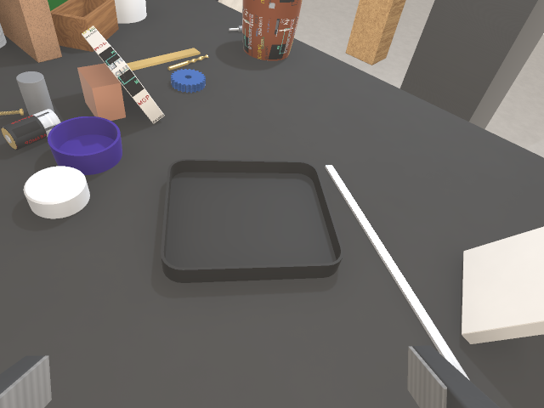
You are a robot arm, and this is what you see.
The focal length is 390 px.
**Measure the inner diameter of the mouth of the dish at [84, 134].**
6 cm

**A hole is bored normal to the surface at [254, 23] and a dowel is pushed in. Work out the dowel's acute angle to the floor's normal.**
87°

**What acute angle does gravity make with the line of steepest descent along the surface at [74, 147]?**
90°

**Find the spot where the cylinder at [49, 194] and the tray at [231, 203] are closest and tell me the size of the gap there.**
7 cm

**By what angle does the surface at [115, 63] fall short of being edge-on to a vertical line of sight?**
63°

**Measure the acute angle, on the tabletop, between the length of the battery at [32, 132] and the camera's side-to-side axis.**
53°

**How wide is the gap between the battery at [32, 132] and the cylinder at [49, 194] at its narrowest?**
6 cm

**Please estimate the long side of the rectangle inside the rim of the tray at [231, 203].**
15 cm

